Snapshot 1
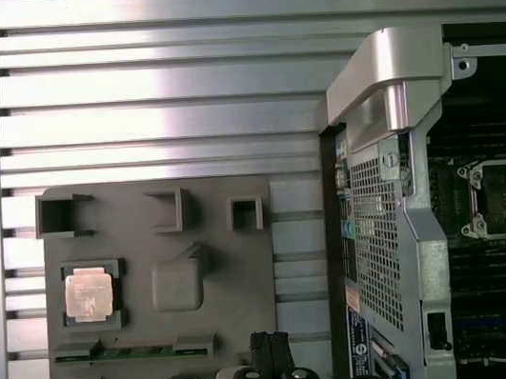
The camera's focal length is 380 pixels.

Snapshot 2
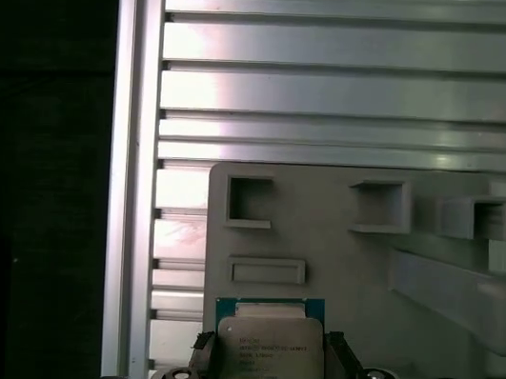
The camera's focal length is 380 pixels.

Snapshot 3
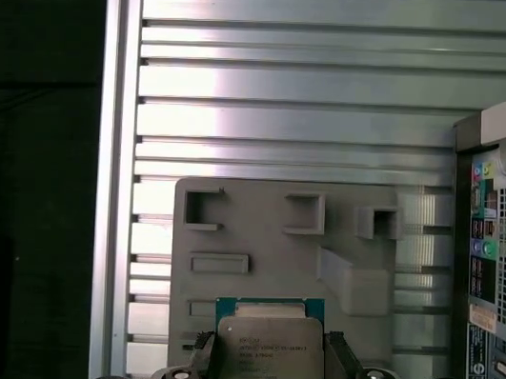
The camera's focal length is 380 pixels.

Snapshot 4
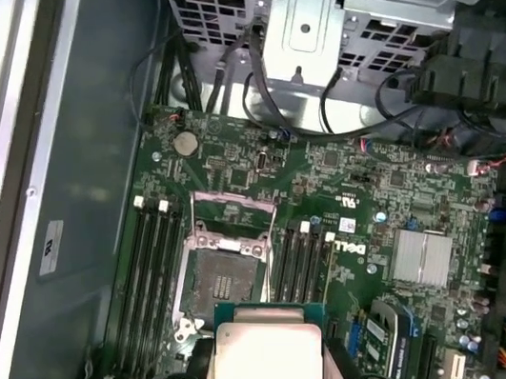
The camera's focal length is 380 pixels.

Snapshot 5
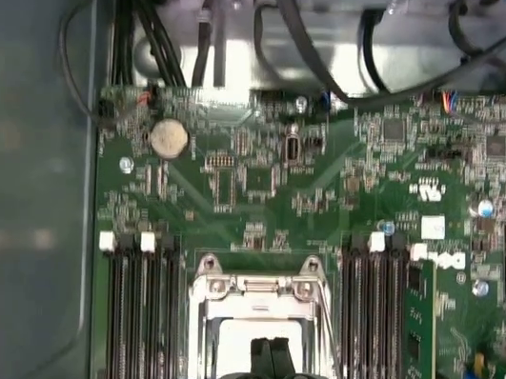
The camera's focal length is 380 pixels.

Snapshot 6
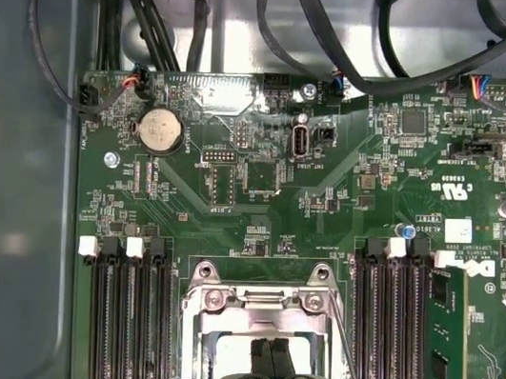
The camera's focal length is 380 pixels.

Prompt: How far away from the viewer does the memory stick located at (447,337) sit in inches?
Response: 6 inches

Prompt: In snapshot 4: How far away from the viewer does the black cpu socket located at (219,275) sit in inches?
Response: 12 inches

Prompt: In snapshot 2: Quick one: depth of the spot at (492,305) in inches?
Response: 6 inches

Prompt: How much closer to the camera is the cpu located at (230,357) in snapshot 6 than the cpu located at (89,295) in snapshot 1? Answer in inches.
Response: 7 inches

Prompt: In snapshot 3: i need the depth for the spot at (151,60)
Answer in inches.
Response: 15 inches

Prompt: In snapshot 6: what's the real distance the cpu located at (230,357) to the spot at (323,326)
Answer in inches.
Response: 2 inches

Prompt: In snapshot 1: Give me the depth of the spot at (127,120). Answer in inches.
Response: 15 inches

